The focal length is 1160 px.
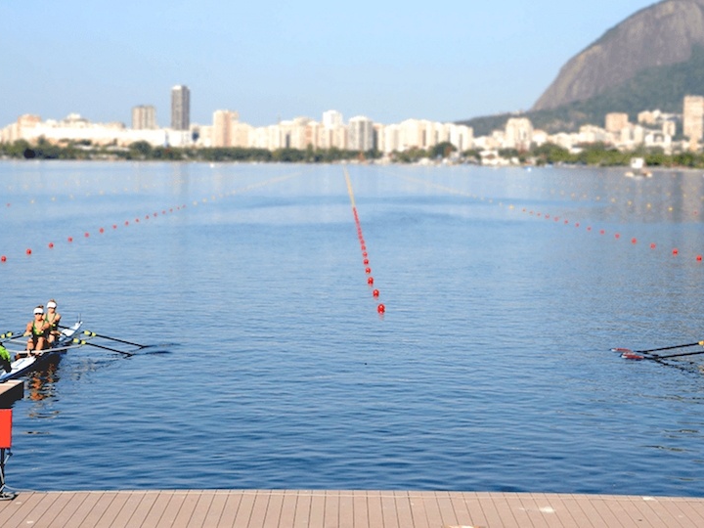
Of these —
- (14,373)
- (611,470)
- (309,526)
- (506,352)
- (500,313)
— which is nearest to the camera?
(309,526)

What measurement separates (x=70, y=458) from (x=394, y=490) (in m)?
7.35

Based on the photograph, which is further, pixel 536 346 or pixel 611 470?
pixel 536 346

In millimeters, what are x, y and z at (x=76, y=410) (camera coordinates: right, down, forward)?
(-6803, 3615, 28844)

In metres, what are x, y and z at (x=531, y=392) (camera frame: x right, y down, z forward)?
(4.82, 3.46, 31.09)

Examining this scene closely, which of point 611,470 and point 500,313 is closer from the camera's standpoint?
point 611,470

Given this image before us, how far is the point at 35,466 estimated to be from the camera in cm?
2354

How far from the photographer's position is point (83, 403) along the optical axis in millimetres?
29688

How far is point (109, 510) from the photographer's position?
19437mm

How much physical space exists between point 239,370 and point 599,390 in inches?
404

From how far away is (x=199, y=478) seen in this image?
2282cm

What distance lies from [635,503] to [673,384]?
44.1ft

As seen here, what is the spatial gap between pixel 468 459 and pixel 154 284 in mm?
32288

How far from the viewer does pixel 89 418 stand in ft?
91.9

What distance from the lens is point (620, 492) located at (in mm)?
22142

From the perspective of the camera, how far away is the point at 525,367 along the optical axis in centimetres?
3471

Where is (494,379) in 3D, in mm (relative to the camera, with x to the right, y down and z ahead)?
(4016, 3271, 32670)

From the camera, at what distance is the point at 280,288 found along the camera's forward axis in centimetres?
5283

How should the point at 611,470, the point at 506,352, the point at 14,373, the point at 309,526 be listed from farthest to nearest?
the point at 506,352
the point at 14,373
the point at 611,470
the point at 309,526

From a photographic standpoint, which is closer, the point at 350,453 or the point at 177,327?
the point at 350,453

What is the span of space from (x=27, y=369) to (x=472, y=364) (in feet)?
42.3

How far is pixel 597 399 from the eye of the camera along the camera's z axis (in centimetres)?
3038

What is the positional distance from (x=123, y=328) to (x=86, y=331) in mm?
4940
